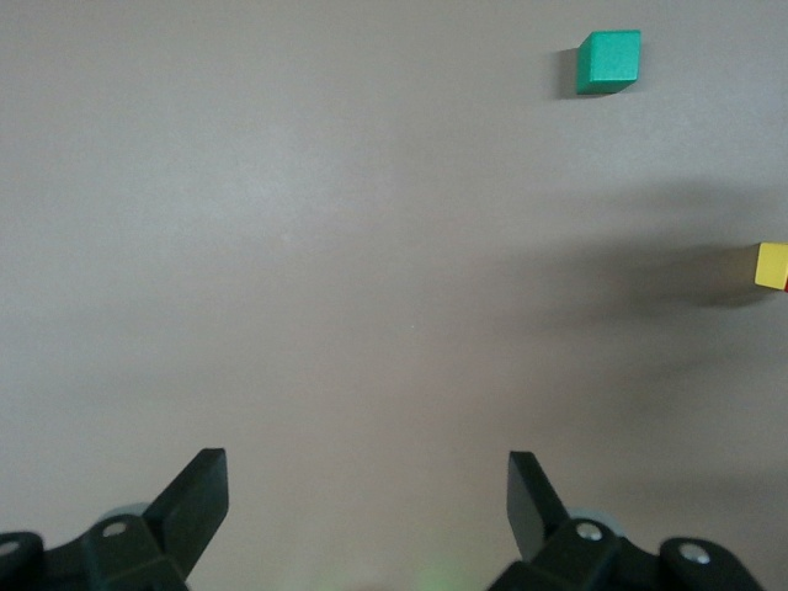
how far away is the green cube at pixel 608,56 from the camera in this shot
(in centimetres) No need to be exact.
Maybe 49 cm.
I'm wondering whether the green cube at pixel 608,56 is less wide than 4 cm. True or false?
False
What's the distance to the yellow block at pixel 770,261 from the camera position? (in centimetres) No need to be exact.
Looks like 54 cm.
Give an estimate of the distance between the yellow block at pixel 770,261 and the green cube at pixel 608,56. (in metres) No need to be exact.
Somewhere around 0.30 m.
